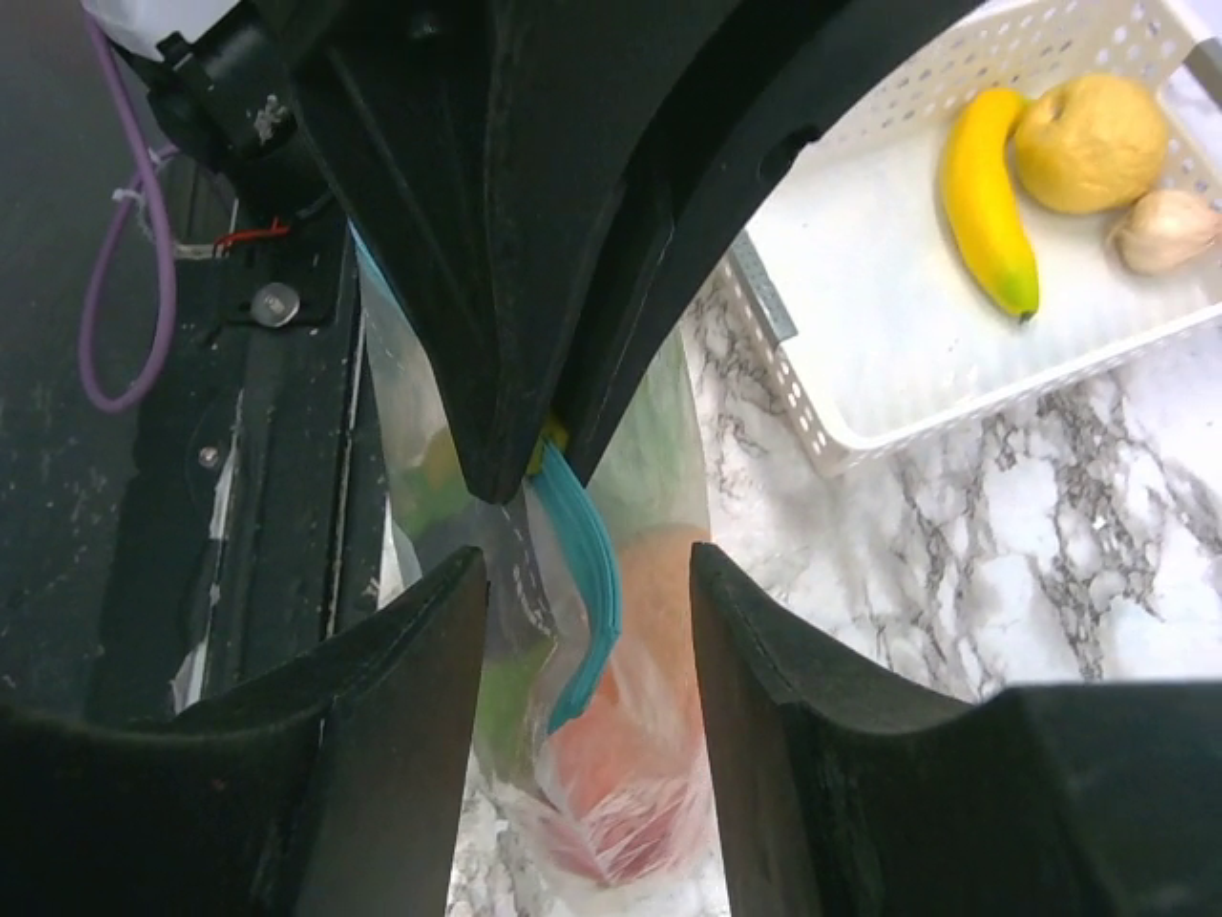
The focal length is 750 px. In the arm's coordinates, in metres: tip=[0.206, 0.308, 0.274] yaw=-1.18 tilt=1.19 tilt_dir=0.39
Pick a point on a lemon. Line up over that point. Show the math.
Lemon: pixel (1093, 138)
Going straight down, the gripper lands at: (585, 561)
Error right in the image ≈ 0.271 m
Error up in the image ≈ 0.269 m
Image right, in the arm's axes = (cos(yaw), sin(yaw)) = (cos(-1.18), sin(-1.18)) = (0.381, -0.925)
Image up, in the arm's axes = (-sin(yaw), cos(yaw)) = (0.925, 0.381)
Move = error right × image right + error up × image up = 0.271 × (0.381, -0.925) + 0.269 × (0.925, 0.381) = (0.352, -0.148) m
New position = tip + move = (0.206, 0.308) + (0.352, -0.148) = (0.558, 0.160) m
Distance to move = √(0.352² + (-0.148)²) = 0.382 m
Already lined up (within 0.02 m)? 0.382 ≥ 0.02, so no
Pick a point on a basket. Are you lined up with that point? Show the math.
Basket: pixel (884, 348)
Going straight down, the gripper lands at: (585, 561)
Error right in the image ≈ 0.163 m
Error up in the image ≈ 0.174 m
Image right, in the arm's axes = (cos(yaw), sin(yaw)) = (cos(-1.18), sin(-1.18)) = (0.381, -0.925)
Image up, in the arm's axes = (-sin(yaw), cos(yaw)) = (0.925, 0.381)
Move = error right × image right + error up × image up = 0.163 × (0.381, -0.925) + 0.174 × (0.925, 0.381) = (0.223, -0.084) m
New position = tip + move = (0.206, 0.308) + (0.223, -0.084) = (0.429, 0.224) m
Distance to move = √(0.223² + (-0.084)²) = 0.238 m
Lined up (within 0.02 m)? 0.238 ≥ 0.02, so no
